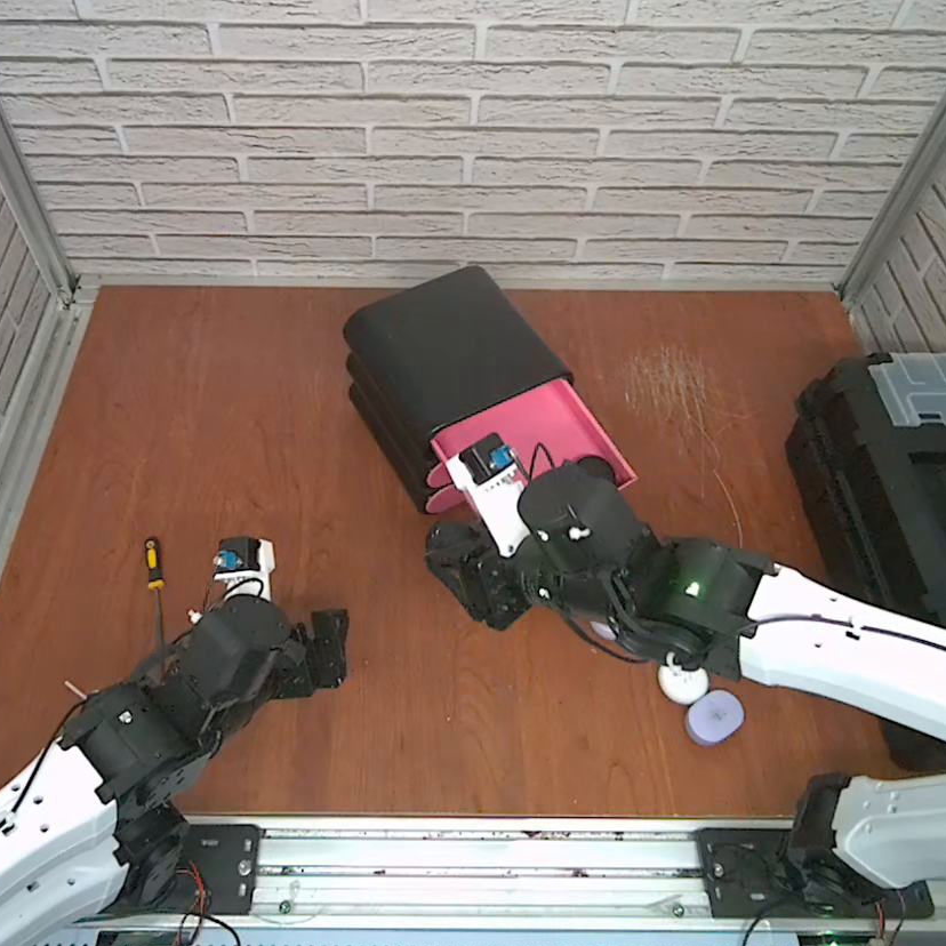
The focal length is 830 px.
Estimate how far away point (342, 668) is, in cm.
73.6
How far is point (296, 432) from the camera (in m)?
1.065
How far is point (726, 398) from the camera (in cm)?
110.7
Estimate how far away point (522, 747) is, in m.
0.827
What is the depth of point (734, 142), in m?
1.085
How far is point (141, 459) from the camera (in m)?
1.039
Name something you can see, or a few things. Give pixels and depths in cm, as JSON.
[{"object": "black drawer cabinet", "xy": [430, 360], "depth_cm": 96.2}]
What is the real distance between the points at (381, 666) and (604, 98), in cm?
72.6
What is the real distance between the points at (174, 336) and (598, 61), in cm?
67.2
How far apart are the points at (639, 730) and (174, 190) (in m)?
0.882
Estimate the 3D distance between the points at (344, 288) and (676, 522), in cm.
57.9
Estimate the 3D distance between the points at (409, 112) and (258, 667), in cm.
70.2
